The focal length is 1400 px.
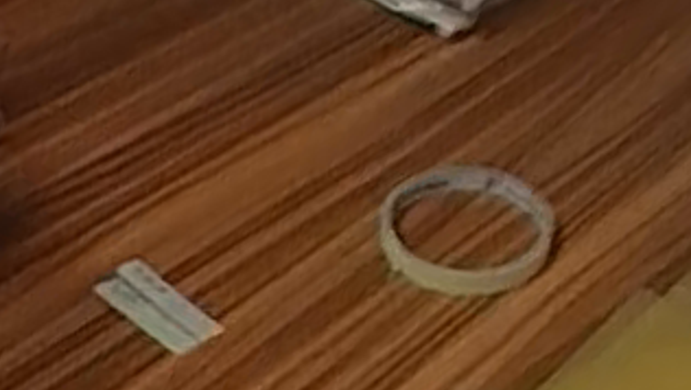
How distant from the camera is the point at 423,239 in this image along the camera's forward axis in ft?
2.24

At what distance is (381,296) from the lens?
0.66 m

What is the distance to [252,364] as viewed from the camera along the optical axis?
24.86 inches

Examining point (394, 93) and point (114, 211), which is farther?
point (394, 93)

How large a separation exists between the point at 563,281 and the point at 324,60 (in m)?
0.23

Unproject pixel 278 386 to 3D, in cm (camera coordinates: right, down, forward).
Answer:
(-2.9, 8.5, 62.2)

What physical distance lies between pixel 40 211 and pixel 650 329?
30.2 centimetres

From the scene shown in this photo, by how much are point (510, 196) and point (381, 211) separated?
6.7 centimetres

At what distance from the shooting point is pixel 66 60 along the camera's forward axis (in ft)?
2.63

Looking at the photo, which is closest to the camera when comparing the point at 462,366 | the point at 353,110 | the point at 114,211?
the point at 462,366

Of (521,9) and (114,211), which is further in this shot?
(521,9)

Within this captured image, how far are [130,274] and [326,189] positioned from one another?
0.372ft

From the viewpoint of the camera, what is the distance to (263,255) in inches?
27.10

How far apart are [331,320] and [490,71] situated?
0.23 meters

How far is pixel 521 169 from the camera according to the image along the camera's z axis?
0.75 meters

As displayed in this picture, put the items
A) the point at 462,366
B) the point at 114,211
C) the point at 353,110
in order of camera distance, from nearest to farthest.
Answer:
the point at 462,366, the point at 114,211, the point at 353,110

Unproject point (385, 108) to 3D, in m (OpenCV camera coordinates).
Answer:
(0.023, -0.048, 0.778)

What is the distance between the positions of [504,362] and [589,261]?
8.5cm

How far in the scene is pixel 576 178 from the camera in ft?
2.44

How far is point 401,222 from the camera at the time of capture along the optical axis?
2.285 feet

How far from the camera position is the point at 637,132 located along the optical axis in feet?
2.54

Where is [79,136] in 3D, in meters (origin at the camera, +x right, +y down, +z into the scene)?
(-0.139, -0.030, 0.749)

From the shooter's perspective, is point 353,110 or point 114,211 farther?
point 353,110
